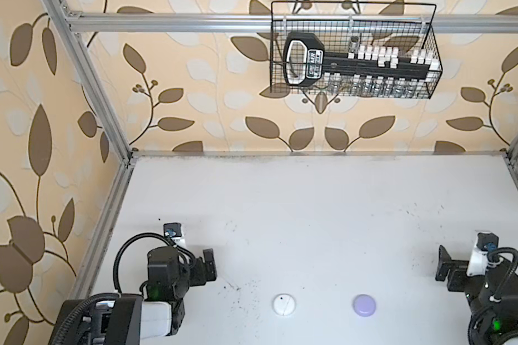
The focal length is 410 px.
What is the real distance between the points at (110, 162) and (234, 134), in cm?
37.0
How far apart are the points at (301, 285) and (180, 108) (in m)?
0.592
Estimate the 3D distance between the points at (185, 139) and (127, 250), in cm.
49.5
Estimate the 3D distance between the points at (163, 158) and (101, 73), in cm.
28.5
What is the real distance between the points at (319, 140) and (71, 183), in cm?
67.6
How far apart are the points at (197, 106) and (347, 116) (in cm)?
42.1
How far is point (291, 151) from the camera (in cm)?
126.0
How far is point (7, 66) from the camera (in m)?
0.785
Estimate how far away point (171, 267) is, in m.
0.756
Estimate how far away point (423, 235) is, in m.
1.050
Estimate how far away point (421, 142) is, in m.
1.233
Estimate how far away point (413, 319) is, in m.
0.924
